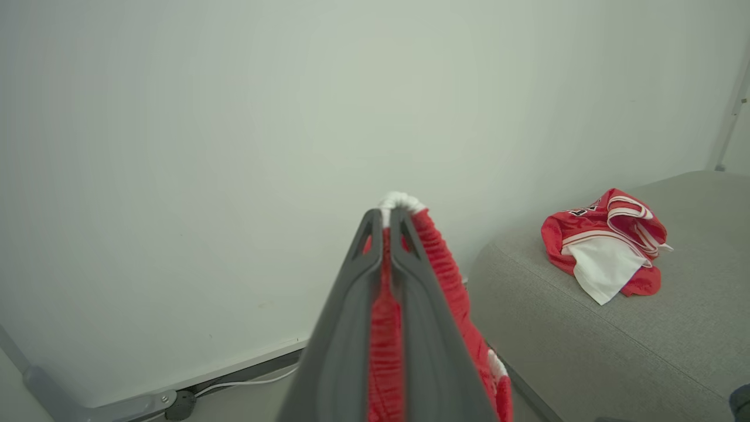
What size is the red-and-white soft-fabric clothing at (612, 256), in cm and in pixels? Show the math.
Physical size ≈ 15.7 cm
Edges: (590, 205), (629, 295)
Apparent size = √((629 − 590)² + (295 − 205)²) = 98 px
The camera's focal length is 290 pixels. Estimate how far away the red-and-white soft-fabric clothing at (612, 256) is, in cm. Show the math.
Depth = focal length × physical size ÷ apparent size = 290 × 15.7 ÷ 98 = 46.5 cm
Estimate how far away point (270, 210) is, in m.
0.529
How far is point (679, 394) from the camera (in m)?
0.313
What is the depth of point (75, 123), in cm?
36.3
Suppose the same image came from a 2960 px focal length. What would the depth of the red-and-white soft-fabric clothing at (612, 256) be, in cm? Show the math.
Depth = focal length × physical size ÷ apparent size = 2960 × 15.7 ÷ 98 = 474.2 cm
